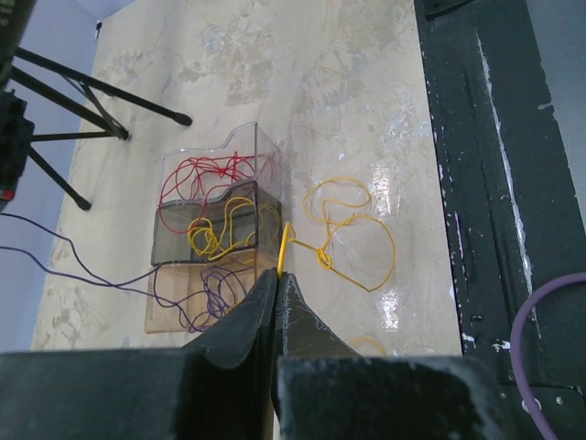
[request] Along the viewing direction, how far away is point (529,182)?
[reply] 0.332 meters.
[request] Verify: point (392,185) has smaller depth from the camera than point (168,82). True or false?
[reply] True.
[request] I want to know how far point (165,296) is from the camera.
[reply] 0.455 meters.
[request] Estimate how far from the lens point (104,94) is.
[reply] 0.751 meters.
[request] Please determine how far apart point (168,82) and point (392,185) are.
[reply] 0.486 meters.
